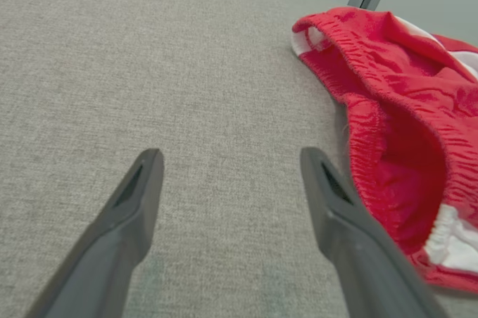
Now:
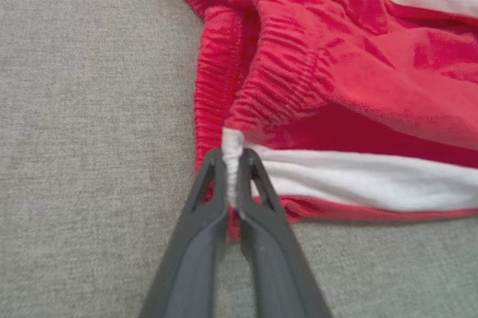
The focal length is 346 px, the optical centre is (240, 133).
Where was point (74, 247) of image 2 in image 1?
[250, 244]
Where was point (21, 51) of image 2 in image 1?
[203, 99]
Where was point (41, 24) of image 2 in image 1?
[214, 81]
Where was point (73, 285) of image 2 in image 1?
[251, 269]
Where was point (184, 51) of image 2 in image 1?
[314, 112]
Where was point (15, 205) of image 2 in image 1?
[211, 208]
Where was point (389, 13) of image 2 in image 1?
out of view
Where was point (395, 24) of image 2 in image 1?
out of view
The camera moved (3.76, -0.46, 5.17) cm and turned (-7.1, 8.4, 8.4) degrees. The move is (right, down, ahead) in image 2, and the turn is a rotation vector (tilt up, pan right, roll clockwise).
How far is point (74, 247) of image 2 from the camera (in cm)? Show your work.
Match in image 1: (250, 244)
Lens distortion: small
With the camera's turn undone = (250, 244) rotated by (7.1, -8.4, -8.4) degrees = (212, 200)
Shift in x = 212 − 74 = 138 px
Pixels from centre = 212 − 240 = -28 px
Depth = (focal length × move right − pixels from centre × move ahead) / shift = (346 × 3.76 − (-28) × 5.17) / 138 = (1300.96 − (-144.76)) / 138 = 1445.72 / 138 = 10.5 cm
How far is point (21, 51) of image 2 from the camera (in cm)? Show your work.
Match in image 1: (203, 99)
Lens distortion: small
With the camera's turn undone = (203, 99) rotated by (7.1, -8.4, -8.4) degrees = (141, 63)
Shift in x = 141 − 21 = 120 px
Pixels from centre = 141 − 240 = -99 px
Depth = (focal length × move right − pixels from centre × move ahead) / shift = (346 × 3.76 − (-99) × 5.17) / 120 = (1300.96 − (-511.83)) / 120 = 1812.79 / 120 = 15.1 cm
